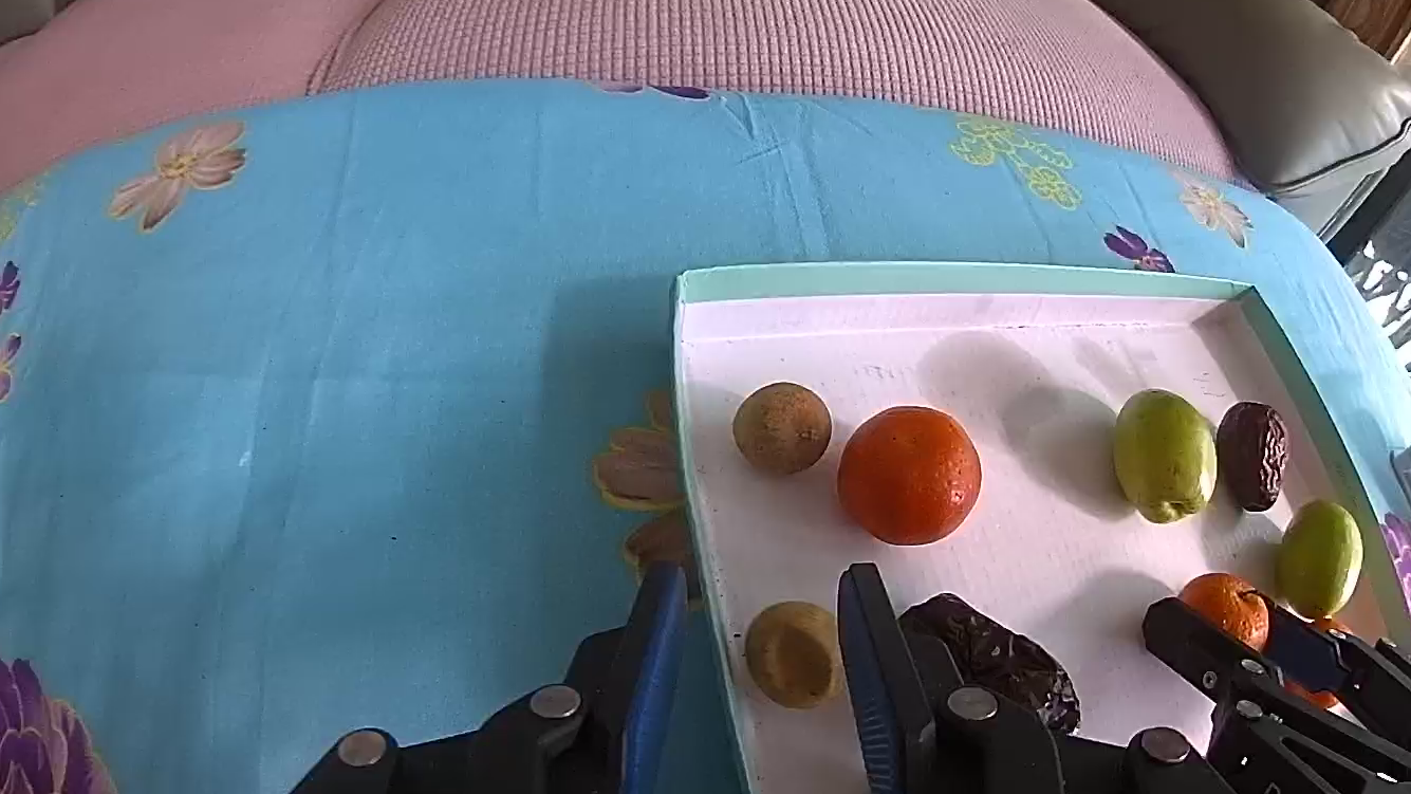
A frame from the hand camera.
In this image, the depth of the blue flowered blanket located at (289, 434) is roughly 16.6 cm.
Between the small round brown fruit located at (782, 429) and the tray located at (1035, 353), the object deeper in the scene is the tray.
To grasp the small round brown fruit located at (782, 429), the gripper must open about 2.6 cm.
